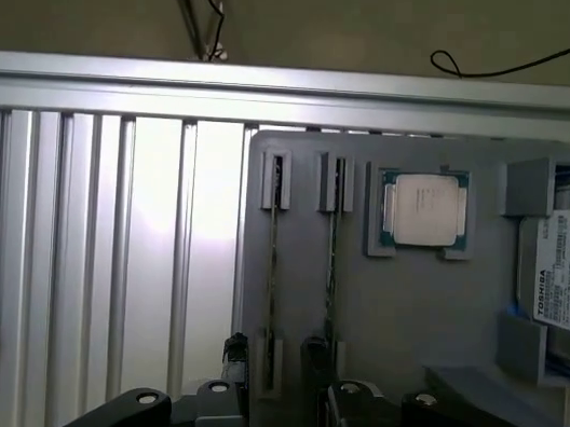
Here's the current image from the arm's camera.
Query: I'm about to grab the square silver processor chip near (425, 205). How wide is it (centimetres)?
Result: roughly 4.9 cm
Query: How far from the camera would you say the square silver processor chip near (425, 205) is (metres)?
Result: Approximately 0.249 m.
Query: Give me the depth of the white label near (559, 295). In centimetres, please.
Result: I'd say 22.0 cm.
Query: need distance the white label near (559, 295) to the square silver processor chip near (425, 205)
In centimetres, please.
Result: Estimated: 8.1 cm.
